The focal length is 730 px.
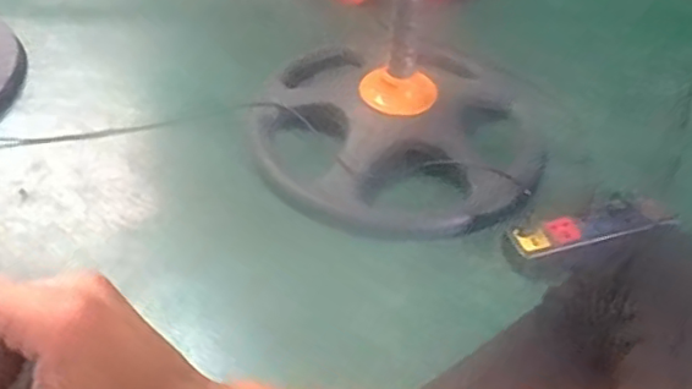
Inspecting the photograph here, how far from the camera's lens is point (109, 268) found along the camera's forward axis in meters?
1.005

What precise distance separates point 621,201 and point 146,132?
75.3 centimetres

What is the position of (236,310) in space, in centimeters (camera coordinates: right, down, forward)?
(-14.2, 15.0, 94.5)

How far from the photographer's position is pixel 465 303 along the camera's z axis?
39.40 inches

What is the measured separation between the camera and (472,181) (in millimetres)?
1108

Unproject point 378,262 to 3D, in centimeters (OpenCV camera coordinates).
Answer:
(4.6, 9.7, 103.5)

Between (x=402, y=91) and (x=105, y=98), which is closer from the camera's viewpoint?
(x=402, y=91)

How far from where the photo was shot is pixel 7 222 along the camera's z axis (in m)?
1.064

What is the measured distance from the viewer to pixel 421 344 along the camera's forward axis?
945 mm

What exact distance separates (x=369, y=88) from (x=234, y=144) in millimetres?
236

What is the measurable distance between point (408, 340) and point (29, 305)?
2.360 ft

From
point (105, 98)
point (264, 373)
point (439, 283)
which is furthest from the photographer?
point (105, 98)

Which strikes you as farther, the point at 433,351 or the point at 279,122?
the point at 279,122

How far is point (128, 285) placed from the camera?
0.978 meters

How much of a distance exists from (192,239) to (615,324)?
599 millimetres

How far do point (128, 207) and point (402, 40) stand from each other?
48.4 centimetres

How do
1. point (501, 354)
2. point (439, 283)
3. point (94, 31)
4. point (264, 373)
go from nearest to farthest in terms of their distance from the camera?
point (501, 354)
point (264, 373)
point (439, 283)
point (94, 31)

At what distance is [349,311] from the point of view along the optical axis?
37.87 inches

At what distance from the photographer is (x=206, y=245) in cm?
102.4

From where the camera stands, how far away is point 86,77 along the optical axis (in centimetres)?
135.0

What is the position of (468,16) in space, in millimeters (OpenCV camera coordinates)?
(255, -369, 1507)

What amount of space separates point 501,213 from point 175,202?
1.591ft

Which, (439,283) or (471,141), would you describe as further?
(471,141)
